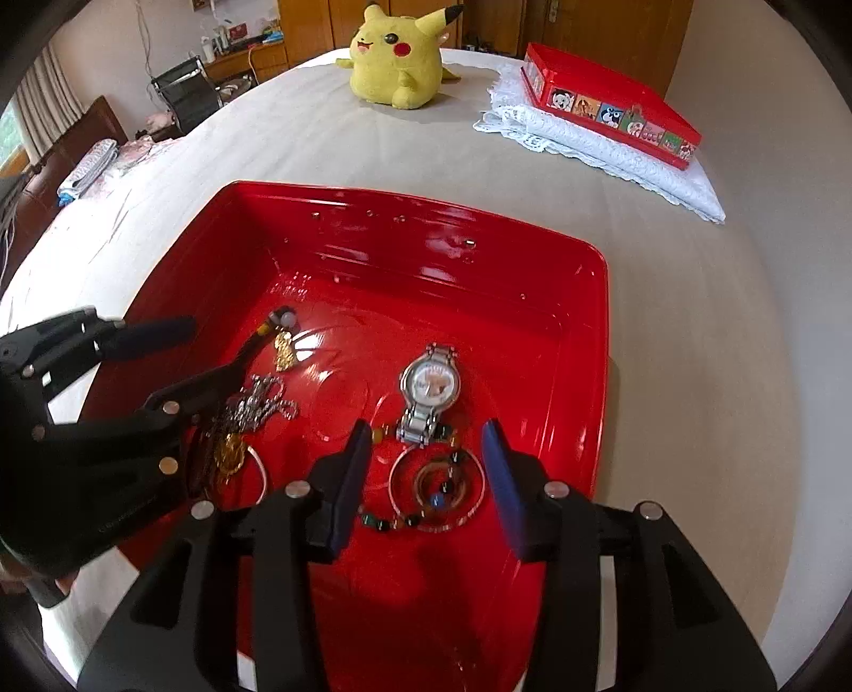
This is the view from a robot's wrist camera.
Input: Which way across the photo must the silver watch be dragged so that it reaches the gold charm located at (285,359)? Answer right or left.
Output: left
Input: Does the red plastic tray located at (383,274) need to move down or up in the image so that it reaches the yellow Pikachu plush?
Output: up
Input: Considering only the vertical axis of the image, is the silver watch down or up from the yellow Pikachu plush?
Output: down
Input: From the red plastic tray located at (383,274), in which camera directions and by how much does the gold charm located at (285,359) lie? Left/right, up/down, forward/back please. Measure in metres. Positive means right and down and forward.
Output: [-0.057, 0.055, -0.025]
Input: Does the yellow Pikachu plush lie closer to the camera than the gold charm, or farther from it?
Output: farther
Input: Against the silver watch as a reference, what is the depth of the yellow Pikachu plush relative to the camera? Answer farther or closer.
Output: farther
